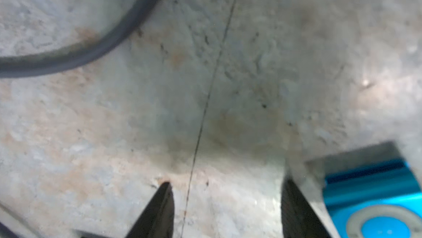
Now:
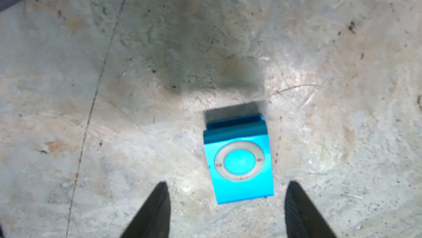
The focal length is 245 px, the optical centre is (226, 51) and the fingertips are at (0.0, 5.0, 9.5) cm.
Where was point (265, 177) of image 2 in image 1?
out of view
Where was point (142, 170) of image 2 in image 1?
[253, 216]
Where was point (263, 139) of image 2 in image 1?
[419, 200]
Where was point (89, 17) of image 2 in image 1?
[191, 48]
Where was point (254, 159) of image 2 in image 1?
[408, 230]
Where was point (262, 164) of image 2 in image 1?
out of view
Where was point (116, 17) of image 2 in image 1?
[219, 45]
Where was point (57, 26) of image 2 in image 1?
[160, 60]
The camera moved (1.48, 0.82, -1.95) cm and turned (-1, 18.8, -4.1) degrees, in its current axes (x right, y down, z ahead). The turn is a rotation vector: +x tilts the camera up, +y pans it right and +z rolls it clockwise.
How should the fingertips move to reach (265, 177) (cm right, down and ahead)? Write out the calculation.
Match in image 1: out of view, so can't triangulate
Estimated depth ≈ 11.5 cm
Right of the camera ≈ 1.8 cm
Down from the camera ≈ 5.5 cm
Offset = (right, down, depth) - fingertips = (1.8, 5.5, 11.5) - (0.0, 5.0, 9.5) = (1.8, 0.5, 2.0) cm
Between the fingers? no
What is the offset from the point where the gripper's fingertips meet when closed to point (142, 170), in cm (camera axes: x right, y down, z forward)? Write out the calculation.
Match in image 1: (253, 216)
Lens distortion: small
With the camera's turn undone = (253, 216) rotated by (1, -18.8, 4.1) degrees = (160, 213)
Shift in y = 213 - 170 = 43 px
Pixels from centre = 213 - 51 = 162 px
Depth = (focal length * move down - pixels from centre * move ahead) / shift = (245 * 0.82 - 162 * (-1.95)) / 43 = (200.9 - (-315.9)) / 43 = 516.8 / 43 = 12.0 cm
Right of the camera ≈ -4.1 cm
Down from the camera ≈ 5.4 cm
Offset = (right, down, depth) - fingertips = (-4.1, 5.4, 12.0) - (0.0, 5.0, 9.5) = (-4.1, 0.4, 2.5) cm
Between the fingers? no
